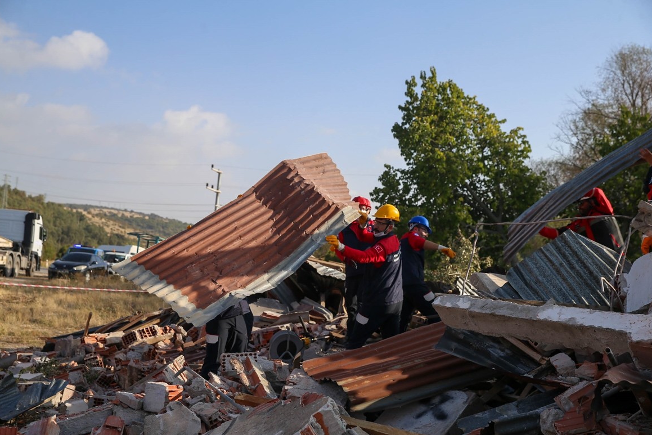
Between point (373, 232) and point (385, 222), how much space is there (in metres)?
1.07

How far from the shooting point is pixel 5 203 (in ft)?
198

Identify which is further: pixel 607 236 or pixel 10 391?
pixel 607 236

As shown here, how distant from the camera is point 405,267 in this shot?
7.11 metres

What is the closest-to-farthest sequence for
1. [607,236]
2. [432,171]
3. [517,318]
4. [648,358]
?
1. [648,358]
2. [517,318]
3. [607,236]
4. [432,171]

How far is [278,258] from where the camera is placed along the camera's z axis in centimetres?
597

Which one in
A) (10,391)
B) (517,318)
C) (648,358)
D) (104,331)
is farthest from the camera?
(104,331)

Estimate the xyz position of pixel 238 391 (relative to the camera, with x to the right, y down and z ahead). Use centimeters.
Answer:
(-76, 152, 534)

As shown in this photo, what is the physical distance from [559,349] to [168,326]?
20.6ft

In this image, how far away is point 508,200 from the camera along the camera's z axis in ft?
66.3

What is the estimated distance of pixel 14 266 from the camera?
24518 millimetres

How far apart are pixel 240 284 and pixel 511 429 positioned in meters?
2.83

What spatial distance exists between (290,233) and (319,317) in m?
3.64

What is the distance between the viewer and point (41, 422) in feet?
15.7

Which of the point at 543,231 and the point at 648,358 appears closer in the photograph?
the point at 648,358

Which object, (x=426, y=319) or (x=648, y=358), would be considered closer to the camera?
(x=648, y=358)

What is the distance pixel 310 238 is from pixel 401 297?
116cm

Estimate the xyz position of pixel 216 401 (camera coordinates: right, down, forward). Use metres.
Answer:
(-0.89, 1.49, 4.96)

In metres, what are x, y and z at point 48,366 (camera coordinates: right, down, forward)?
(-3.43, 1.84, 7.59)

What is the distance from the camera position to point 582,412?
3422 mm

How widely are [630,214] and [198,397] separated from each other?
1477 cm

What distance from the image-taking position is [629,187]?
16854 millimetres

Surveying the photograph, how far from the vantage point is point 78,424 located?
16.0ft
